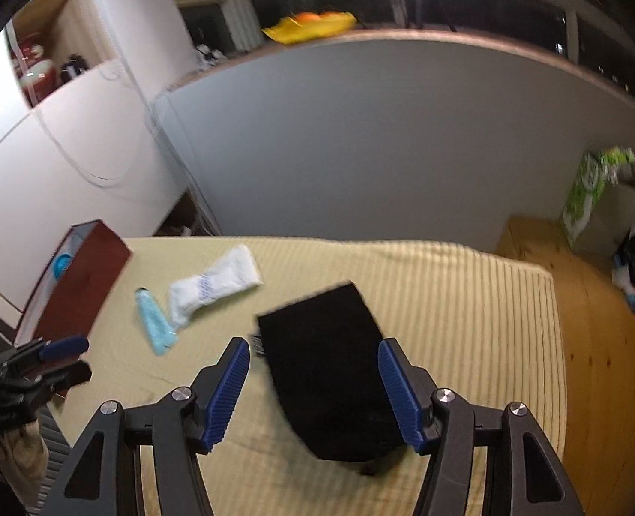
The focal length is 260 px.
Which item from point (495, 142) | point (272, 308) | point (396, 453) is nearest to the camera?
point (396, 453)

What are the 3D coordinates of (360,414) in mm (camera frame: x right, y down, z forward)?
(29, 103, 151)

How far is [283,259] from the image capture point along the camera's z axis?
292 millimetres

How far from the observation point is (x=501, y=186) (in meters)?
0.500

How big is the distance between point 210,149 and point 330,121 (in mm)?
348

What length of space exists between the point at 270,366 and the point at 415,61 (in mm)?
530

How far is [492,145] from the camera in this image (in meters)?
0.437

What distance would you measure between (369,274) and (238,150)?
0.548 meters

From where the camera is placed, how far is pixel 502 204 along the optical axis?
0.534 meters

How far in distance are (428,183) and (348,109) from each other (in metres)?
0.250

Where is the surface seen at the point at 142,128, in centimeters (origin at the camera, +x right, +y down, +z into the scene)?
(-47.9, -36.8, 54.7)

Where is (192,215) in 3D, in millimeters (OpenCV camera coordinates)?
(-427, -149, 826)

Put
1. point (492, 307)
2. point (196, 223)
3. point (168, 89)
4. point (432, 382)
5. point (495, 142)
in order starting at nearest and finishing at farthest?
point (432, 382), point (492, 307), point (495, 142), point (168, 89), point (196, 223)

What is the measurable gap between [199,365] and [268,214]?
2.050ft

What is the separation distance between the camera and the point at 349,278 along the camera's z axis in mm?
255

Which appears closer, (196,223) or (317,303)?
(317,303)

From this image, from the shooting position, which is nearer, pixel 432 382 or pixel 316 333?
pixel 432 382

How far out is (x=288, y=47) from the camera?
40.1 cm

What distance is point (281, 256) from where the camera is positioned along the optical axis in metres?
0.293

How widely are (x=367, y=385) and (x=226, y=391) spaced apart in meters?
0.118

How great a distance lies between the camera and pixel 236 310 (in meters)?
0.261

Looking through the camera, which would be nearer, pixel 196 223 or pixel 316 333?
pixel 316 333

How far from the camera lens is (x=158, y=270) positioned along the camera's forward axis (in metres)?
0.346
